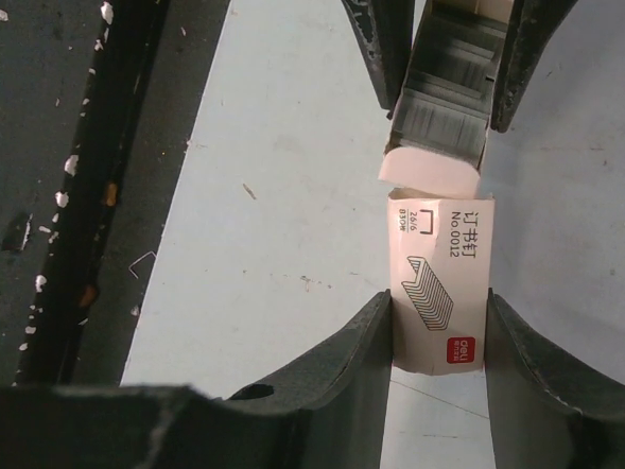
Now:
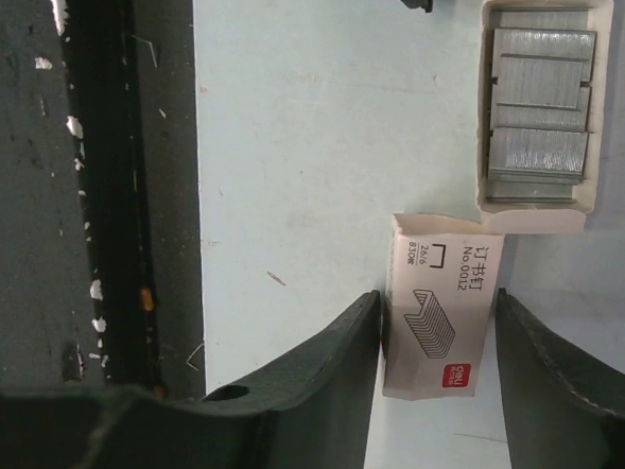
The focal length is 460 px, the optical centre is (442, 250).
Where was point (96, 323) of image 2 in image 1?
[59, 196]
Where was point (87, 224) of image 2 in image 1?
[86, 100]
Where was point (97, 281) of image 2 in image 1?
[75, 156]
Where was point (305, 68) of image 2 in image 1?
[325, 19]
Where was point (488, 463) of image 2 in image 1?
[399, 410]
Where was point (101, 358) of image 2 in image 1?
[51, 233]
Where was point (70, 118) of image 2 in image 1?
[106, 3]
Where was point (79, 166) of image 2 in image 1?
[98, 46]
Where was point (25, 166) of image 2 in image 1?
[45, 33]
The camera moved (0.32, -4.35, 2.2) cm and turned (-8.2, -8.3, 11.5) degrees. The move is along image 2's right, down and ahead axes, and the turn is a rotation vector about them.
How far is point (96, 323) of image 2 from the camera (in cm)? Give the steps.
In image 1: (59, 196)
Lens distortion: small
With the camera's turn undone = (59, 196) rotated by (8.2, 8.3, -11.5) degrees = (147, 202)
Shift in y = 202 - 323 = -121 px
Pixels from centre = 202 - 250 = -48 px
Depth = (focal length * move down - pixels from centre * move ahead) / shift = (460 * (-4.35) - (-48) * 2.2) / (-121) = (-2001 - (-105.6)) / (-121) = -1895.4 / (-121) = 15.7 cm
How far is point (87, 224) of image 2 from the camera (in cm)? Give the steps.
In image 1: (86, 100)
Lens distortion: small
With the camera's turn undone = (86, 100) rotated by (8.2, 8.3, -11.5) degrees = (143, 108)
Shift in y = 108 - 224 = -116 px
Pixels from centre = 108 - 250 = -142 px
Depth = (focal length * move down - pixels from centre * move ahead) / shift = (460 * (-4.35) - (-142) * 2.2) / (-116) = (-2001 - (-312.4)) / (-116) = -1688.6 / (-116) = 14.6 cm
